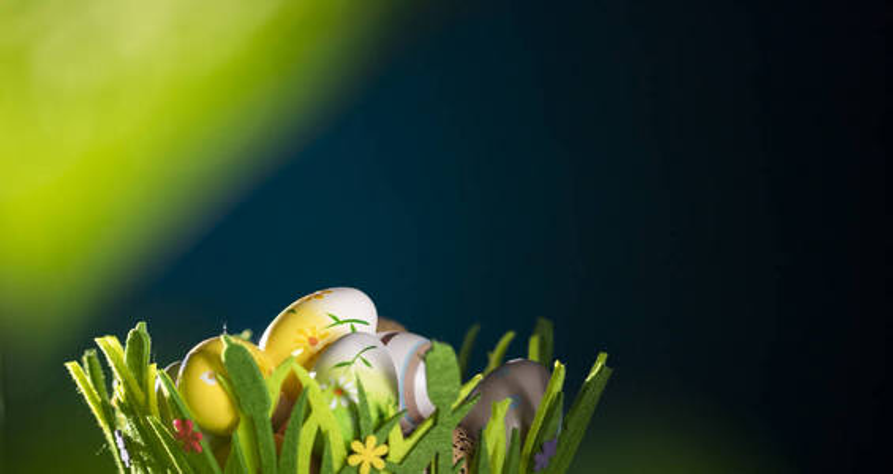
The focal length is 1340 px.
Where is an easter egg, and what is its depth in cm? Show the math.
Position in the image: (318, 324)
Endpoints: (261, 349), (370, 300)
Size in the image = √((370 - 261)² + (349 - 300)²) = 120 px
Real size ≈ 5.5 cm
Depth = focal length × real size / size in the image = 1340 × 5.5 / 120 = 61.4 cm
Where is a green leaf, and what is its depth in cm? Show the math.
Position in the image: (138, 353)
Endpoints: (138, 323), (141, 384)
Size in the image = √((141 - 138)² + (384 - 323)²) = 61 px
Real size ≈ 2.8 cm
Depth = focal length × real size / size in the image = 1340 × 2.8 / 61 = 61.5 cm
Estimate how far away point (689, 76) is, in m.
0.801
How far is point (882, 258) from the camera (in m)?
0.751
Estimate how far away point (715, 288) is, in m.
0.789
